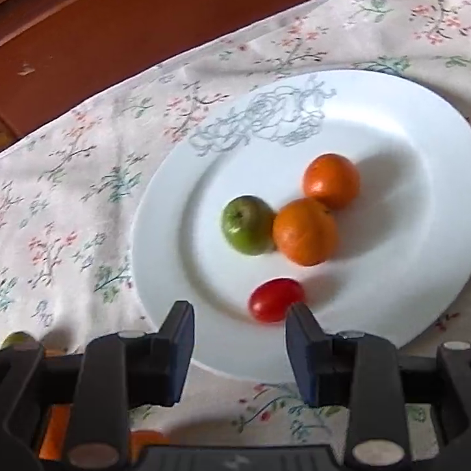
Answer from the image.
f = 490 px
The way the red cherry tomato at (268, 303) must go, vertically in the frame, to land at the green fruit at (247, 218) is up.
The plate at (412, 236) is placed, relative to the red cherry tomato at (268, 303), to the right in this shot.
The horizontal direction the orange fruit at (305, 233) must move in the image to reach the plate at (412, 236) is right.
